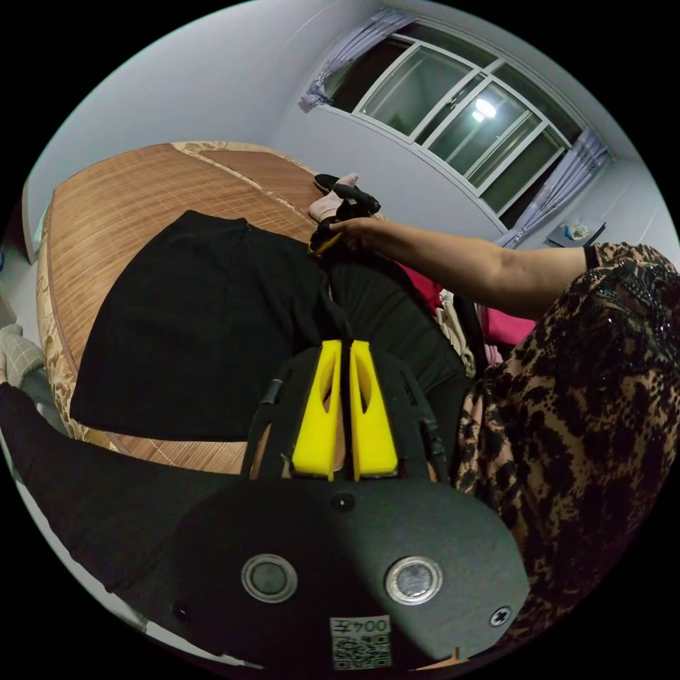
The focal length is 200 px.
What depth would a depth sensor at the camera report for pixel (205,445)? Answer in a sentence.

The z-distance from the camera to pixel (205,445) is 13.4 in.

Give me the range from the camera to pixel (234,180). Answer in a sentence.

Looking through the camera, pixel (234,180) is about 35.4 in away.

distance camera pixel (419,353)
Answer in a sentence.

Seen from the camera, pixel (419,353) lies at a depth of 19.4 in.

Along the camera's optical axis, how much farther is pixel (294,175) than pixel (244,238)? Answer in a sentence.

The range offset of pixel (294,175) beyond pixel (244,238) is 29.8 in.

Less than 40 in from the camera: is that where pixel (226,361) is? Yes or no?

yes

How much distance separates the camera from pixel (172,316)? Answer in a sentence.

From the lens, pixel (172,316) is about 15.7 in away.

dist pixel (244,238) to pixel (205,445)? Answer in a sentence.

A string stretched from pixel (244,238) to pixel (205,445) would measure 28.6 in.

